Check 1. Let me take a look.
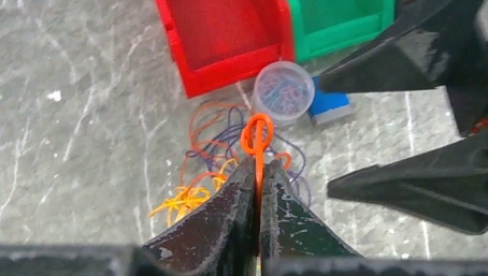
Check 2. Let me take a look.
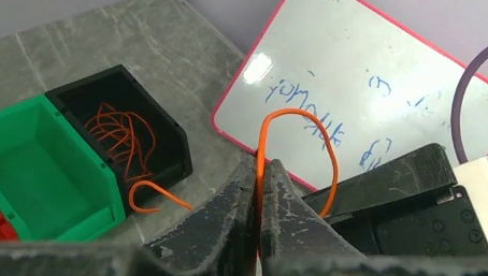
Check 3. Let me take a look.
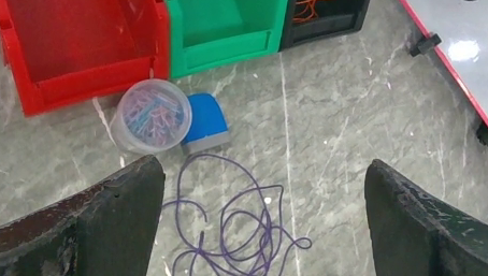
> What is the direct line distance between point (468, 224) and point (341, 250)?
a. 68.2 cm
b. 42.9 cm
b.
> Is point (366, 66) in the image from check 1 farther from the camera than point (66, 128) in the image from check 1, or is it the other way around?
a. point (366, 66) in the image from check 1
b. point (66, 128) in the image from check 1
b.
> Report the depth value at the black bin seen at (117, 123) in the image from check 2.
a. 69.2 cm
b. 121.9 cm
a.
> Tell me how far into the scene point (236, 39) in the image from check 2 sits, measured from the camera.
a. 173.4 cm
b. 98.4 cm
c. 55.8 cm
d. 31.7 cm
b.
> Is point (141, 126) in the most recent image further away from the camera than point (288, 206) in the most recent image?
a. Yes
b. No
b.
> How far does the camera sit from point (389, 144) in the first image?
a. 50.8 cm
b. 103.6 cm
a.
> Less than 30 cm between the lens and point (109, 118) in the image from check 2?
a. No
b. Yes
a.
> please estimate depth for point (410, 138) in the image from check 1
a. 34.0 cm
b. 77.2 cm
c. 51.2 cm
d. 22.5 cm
c.
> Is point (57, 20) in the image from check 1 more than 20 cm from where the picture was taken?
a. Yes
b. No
a.
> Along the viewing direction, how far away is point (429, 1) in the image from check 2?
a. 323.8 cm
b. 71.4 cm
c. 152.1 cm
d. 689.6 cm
b.
